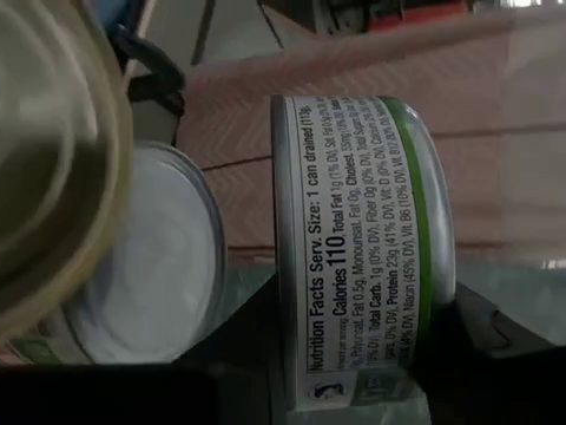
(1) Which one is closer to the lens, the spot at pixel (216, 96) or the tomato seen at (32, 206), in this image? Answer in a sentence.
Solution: There isn't a tomato in this view.
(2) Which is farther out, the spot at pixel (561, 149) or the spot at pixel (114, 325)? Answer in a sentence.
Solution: As for the spot at pixel (561, 149) and the spot at pixel (114, 325), the farther away is the spot at pixel (561, 149).
